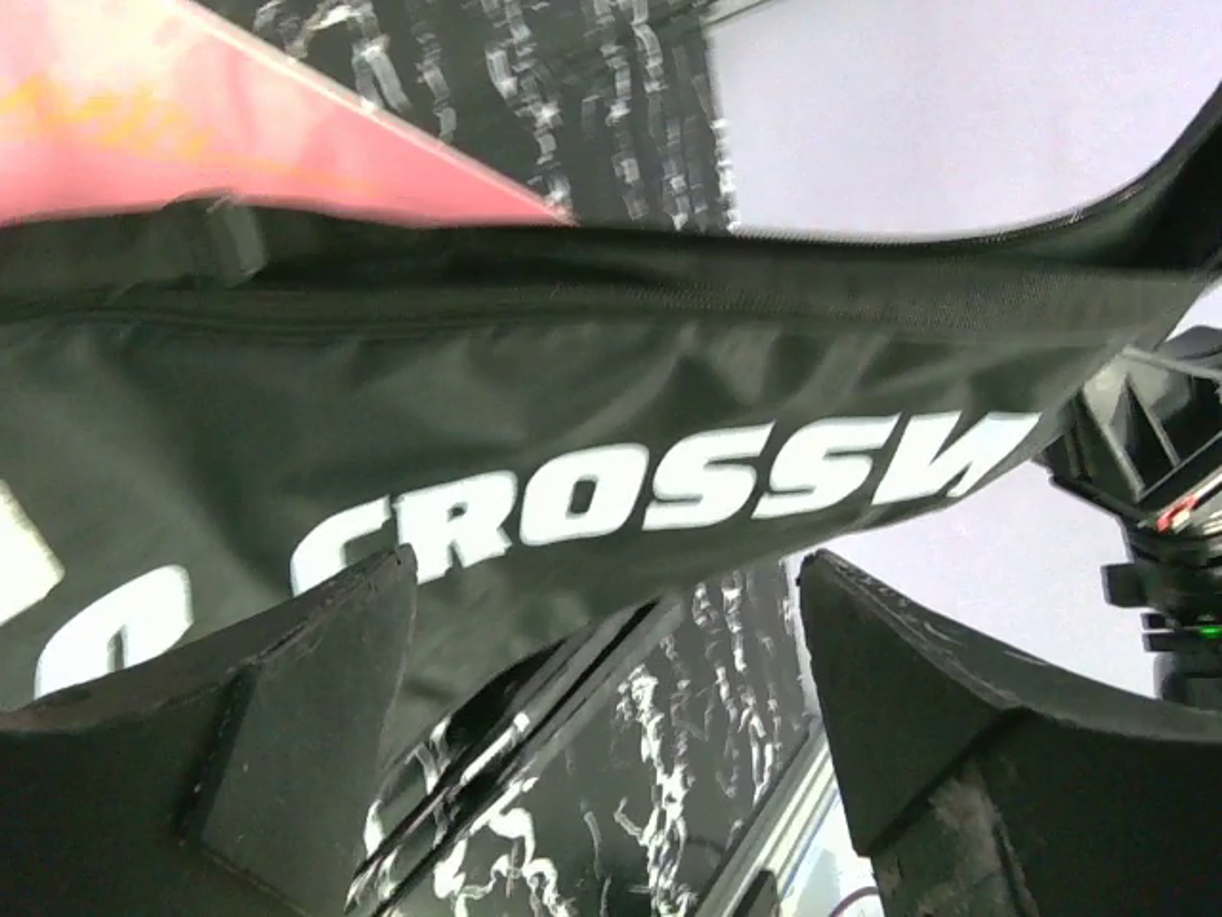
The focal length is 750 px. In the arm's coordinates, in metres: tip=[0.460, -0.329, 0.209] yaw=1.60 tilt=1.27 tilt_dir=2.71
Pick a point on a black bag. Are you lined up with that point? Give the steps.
Black bag: at (596, 419)
Going straight down, the gripper lands at: (203, 566)
Gap right in the image ≈ 0.068 m
Gap up in the image ≈ 0.049 m
Image right, in the arm's axes = (cos(yaw), sin(yaw)) = (cos(1.60), sin(1.60)) = (-0.029, 1.000)
Image up, in the arm's axes = (-sin(yaw), cos(yaw)) = (-1.000, -0.029)
Move = gap right × image right + gap up × image up = 0.068 × (-0.029, 1.000) + 0.049 × (-1.000, -0.029) = (-0.051, 0.067) m
Goal = tip + move = (0.460, -0.329) + (-0.051, 0.067) = (0.409, -0.262) m
Distance to move = √((-0.051)² + 0.067²) = 0.084 m
Lined up (within 0.02 m)? 0.084 ≥ 0.02, so no
